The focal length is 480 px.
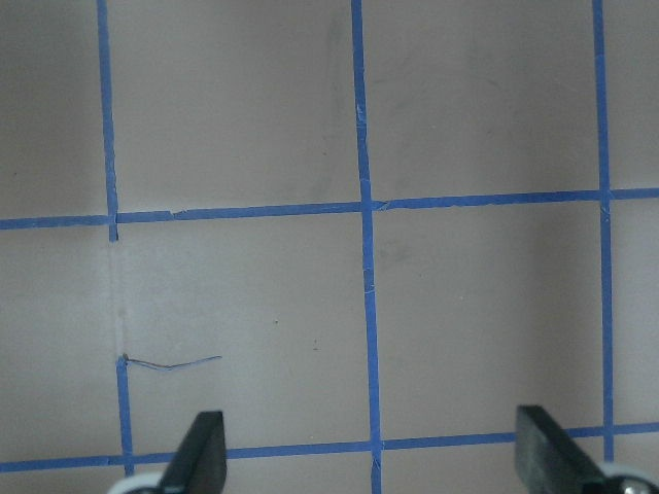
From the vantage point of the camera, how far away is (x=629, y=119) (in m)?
0.472

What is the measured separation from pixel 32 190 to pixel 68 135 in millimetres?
65

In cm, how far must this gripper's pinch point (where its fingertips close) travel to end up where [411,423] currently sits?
35.6

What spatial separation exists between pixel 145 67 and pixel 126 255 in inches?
7.20

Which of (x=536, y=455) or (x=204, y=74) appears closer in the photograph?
(x=536, y=455)

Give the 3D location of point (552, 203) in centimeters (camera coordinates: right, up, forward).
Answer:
(22.1, 4.5, 47.6)

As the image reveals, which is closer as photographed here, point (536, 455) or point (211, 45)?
point (536, 455)

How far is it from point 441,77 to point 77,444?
51.4 centimetres

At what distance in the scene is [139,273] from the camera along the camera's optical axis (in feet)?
1.547

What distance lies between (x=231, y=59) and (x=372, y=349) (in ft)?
1.037

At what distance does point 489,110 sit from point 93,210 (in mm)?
400

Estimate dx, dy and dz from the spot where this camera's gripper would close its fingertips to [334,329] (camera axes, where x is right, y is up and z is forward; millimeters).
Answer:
(-9, -24, 319)

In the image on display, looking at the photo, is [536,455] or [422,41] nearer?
[536,455]

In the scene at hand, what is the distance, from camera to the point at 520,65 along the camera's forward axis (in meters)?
0.466

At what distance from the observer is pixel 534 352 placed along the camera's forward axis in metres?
0.486

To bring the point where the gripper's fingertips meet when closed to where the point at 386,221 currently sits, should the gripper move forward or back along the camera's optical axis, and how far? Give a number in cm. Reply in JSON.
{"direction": "forward", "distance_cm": 31.3}

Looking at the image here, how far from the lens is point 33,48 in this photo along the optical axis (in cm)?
45.4

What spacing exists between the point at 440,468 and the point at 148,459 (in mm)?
297

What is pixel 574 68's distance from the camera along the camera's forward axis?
18.42 inches

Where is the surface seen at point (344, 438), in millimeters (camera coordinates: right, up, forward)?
(14, -194, 487)

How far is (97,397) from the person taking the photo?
0.478 meters

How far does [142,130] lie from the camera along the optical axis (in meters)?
0.462

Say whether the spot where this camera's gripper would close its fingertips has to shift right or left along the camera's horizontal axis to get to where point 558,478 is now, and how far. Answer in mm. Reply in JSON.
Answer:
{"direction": "right", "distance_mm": 44}

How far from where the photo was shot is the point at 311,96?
0.463m

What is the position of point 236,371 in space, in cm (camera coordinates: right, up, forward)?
(-9.5, -12.3, 48.0)
